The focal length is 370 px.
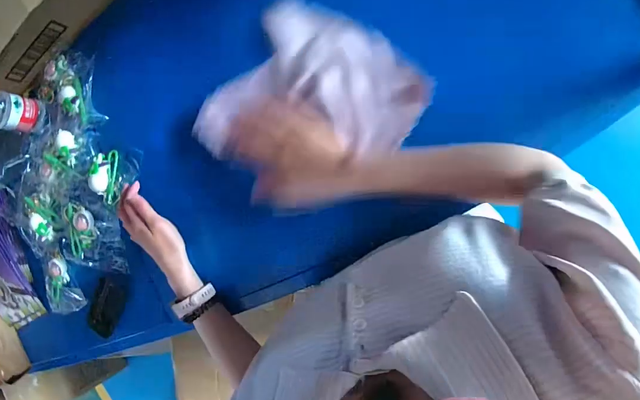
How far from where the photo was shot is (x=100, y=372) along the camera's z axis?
1.625m

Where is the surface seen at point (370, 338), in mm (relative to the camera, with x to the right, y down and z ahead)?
(36, 96, 238)

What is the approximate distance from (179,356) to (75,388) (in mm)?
1197

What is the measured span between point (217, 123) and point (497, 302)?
0.373 meters

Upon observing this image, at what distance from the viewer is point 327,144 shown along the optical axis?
39.6cm

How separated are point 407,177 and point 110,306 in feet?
1.534

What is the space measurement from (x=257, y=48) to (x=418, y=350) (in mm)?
391

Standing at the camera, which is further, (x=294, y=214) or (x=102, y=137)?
(x=102, y=137)

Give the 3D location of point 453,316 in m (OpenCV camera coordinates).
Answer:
(0.085, 0.073, 0.210)

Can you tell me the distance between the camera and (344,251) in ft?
1.394

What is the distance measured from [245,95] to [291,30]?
103 millimetres

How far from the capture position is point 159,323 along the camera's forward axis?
496 millimetres

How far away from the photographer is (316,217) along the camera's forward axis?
1.338 feet

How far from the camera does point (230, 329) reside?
46.6 cm

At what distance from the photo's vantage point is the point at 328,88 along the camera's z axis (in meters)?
0.408

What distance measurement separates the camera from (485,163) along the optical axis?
1.126 ft

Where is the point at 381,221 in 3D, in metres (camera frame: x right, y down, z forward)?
(0.069, 0.024, 0.403)

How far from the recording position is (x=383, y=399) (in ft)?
0.663

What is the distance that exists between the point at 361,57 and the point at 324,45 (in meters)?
0.049
